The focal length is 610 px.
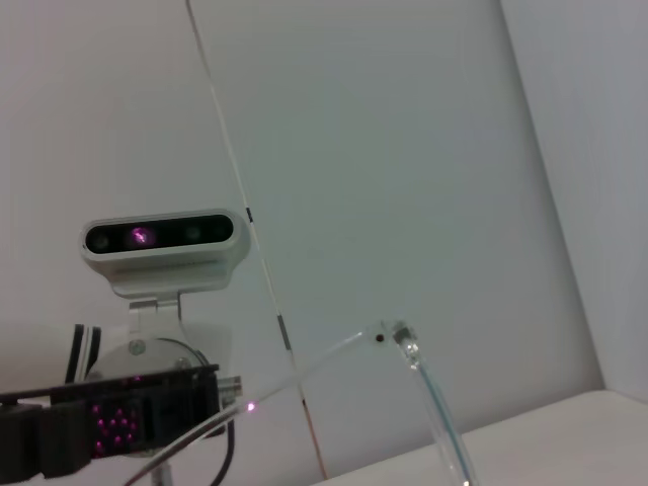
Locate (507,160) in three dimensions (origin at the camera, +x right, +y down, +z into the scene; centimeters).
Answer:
(22.6, -10.8, 78.7)

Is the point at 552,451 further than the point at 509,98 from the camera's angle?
No

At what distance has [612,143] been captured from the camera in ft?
2.105

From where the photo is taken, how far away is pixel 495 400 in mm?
777

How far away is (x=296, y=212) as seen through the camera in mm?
741

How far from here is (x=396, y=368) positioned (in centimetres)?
76.1

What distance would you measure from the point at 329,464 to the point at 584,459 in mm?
292

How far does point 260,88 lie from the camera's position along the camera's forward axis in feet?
2.406

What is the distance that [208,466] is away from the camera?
72.1 centimetres

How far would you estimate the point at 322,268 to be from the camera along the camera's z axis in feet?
2.448

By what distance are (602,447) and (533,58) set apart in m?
0.445

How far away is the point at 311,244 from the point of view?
0.744 meters

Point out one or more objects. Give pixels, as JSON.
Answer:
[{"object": "glasses", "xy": [402, 339]}]

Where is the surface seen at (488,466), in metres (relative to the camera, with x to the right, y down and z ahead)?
(0.164, 0.231, 0.644)

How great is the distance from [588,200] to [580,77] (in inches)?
5.54

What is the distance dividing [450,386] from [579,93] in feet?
1.232
